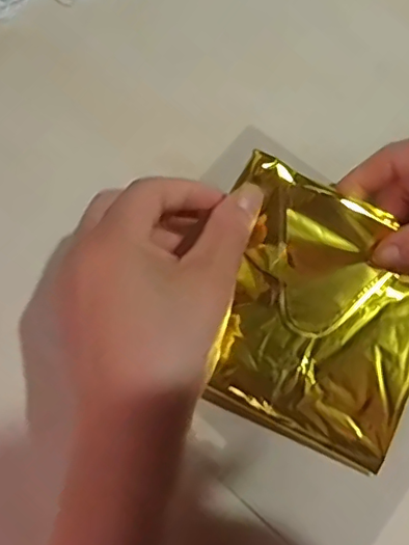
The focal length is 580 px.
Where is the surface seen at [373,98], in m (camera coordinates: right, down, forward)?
(0.107, -0.111, 0.347)

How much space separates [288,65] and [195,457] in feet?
0.787

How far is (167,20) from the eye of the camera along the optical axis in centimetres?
39.3

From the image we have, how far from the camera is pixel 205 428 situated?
0.317 meters

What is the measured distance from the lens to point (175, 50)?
1.273ft

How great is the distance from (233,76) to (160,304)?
19.2 cm

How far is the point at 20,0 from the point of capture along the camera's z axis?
1.339 feet

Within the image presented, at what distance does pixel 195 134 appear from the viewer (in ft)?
1.190

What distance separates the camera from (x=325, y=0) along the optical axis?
0.369 meters

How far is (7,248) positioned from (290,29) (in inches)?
8.89

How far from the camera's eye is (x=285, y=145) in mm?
349

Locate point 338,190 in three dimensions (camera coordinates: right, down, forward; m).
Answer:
(0.073, -0.045, 0.302)

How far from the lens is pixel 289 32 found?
0.368 metres

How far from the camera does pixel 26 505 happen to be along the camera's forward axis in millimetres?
322

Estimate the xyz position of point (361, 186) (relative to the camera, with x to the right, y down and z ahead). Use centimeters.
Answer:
(8.4, -4.6, 29.8)
